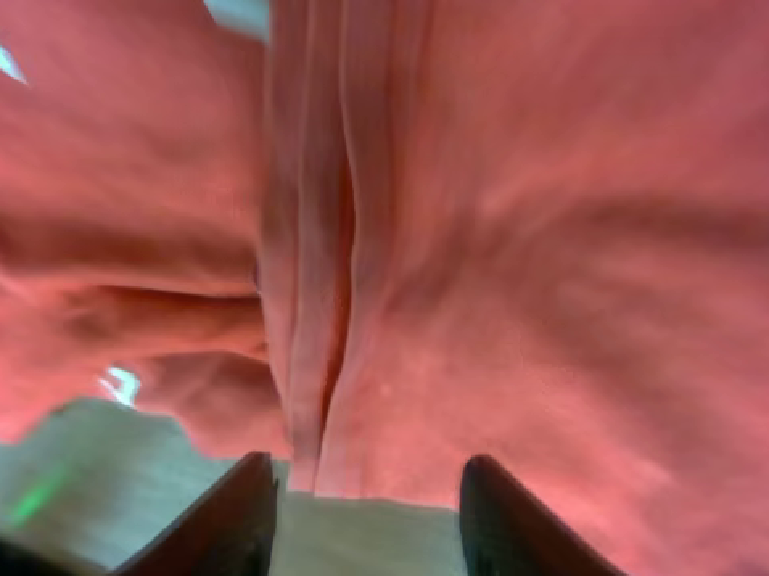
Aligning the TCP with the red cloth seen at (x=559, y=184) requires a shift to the right.
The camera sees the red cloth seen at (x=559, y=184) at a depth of twelve centimetres.
